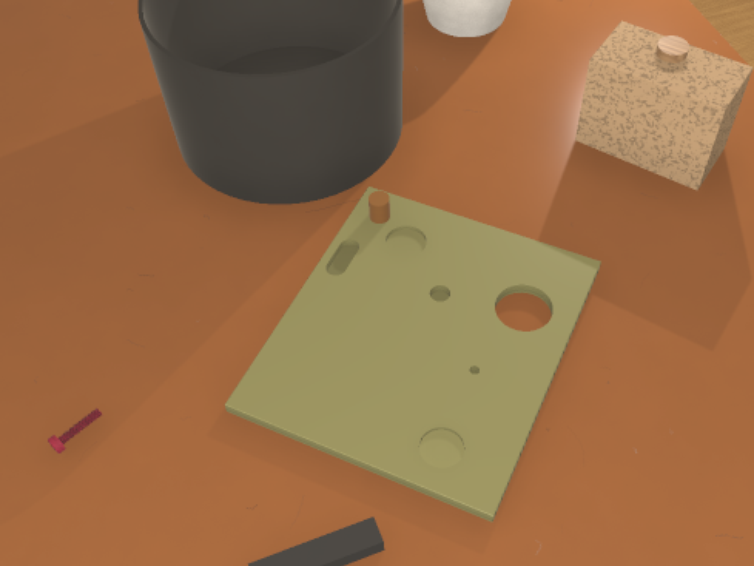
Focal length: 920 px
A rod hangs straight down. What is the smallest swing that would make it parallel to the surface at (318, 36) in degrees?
1

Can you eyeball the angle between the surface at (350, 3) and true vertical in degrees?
1

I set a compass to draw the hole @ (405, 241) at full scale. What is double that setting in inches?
1

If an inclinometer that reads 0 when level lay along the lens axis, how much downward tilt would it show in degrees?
52

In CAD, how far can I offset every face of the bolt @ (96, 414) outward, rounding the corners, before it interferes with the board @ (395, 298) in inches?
3

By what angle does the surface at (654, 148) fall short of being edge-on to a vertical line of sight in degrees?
0

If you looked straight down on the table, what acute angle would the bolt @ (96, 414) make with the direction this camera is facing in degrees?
48

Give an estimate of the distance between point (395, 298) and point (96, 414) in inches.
8

